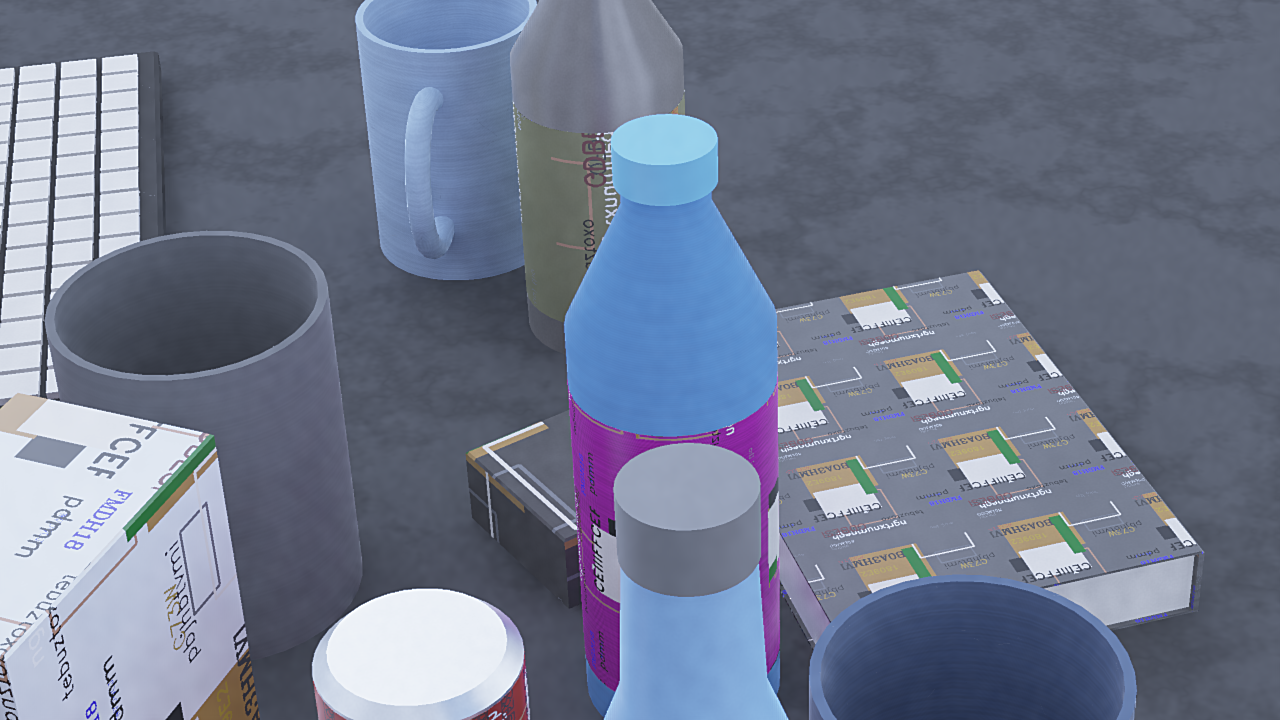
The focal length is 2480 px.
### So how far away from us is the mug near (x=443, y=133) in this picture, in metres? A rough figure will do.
0.98

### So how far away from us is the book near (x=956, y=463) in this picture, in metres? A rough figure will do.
0.86

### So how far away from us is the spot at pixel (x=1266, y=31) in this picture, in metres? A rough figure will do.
1.18

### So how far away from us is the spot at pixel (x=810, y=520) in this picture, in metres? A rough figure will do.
0.83

